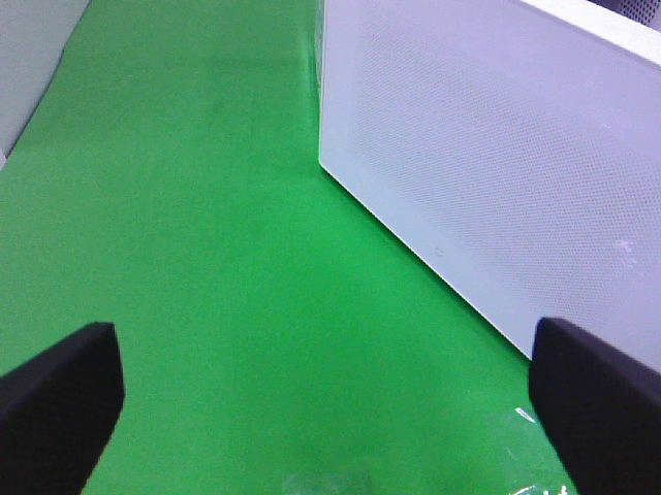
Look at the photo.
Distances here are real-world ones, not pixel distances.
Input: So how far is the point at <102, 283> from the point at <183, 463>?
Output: My estimate is 17.8 centimeters.
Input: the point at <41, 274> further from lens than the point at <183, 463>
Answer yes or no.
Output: Yes
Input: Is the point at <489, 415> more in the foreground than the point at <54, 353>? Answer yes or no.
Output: No
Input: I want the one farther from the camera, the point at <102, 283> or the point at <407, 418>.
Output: The point at <102, 283> is further away.
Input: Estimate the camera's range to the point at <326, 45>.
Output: 44.8 centimeters or so.
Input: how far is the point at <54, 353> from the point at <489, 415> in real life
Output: Just about 34.2 centimeters.
